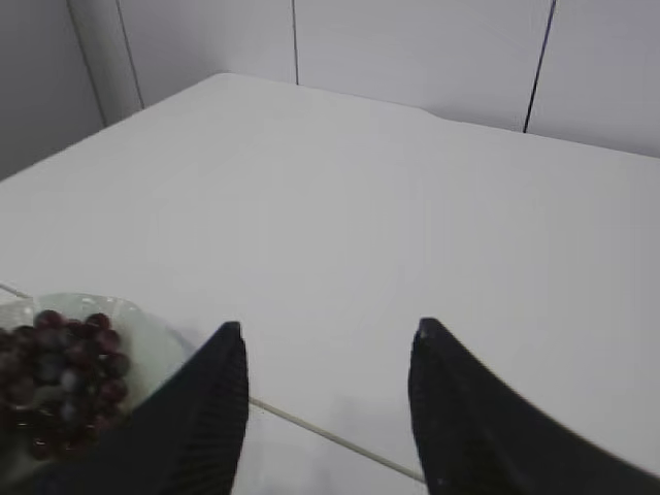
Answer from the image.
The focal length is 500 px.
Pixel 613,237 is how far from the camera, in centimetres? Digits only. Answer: 54.0
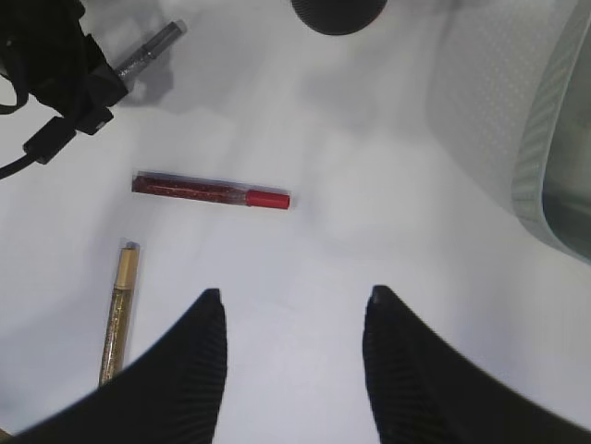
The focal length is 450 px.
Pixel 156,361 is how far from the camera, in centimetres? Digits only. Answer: 8.4
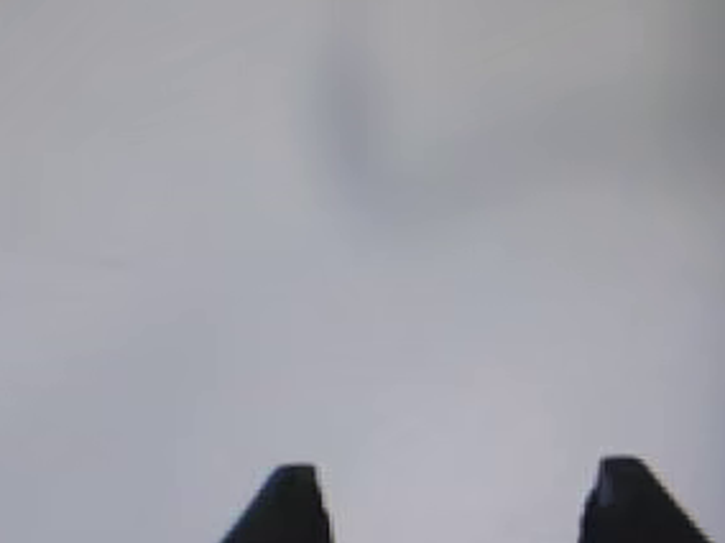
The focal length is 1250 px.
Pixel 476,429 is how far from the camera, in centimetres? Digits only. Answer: 31.5
